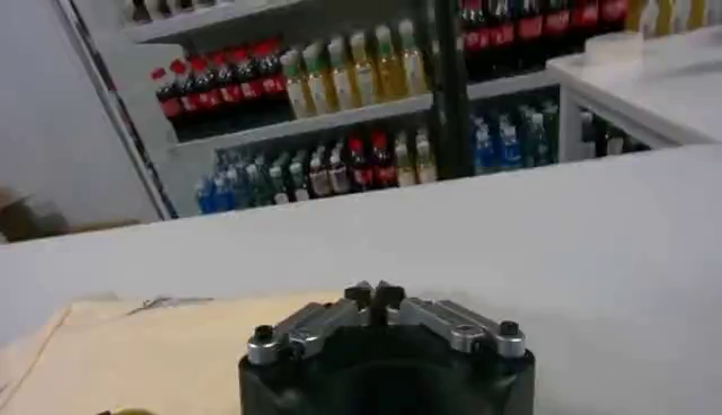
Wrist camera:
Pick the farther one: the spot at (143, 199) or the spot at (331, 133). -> the spot at (143, 199)
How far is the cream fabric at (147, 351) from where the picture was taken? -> 0.28 meters
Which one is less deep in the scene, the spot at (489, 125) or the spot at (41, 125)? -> the spot at (489, 125)
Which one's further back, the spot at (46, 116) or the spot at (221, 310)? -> the spot at (46, 116)
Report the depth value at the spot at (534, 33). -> 1.02 meters
